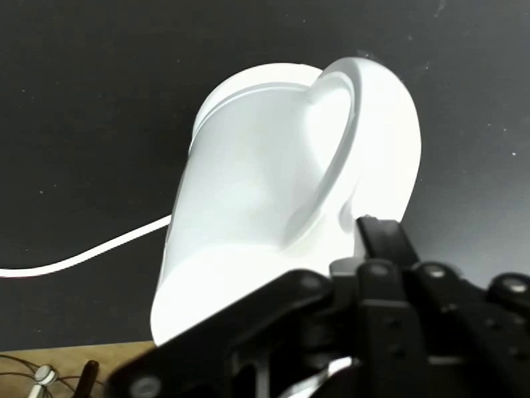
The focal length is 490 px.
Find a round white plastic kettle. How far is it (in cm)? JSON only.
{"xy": [304, 159], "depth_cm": 24.4}
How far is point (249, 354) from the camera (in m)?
0.098
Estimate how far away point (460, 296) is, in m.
0.115
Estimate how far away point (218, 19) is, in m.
0.323
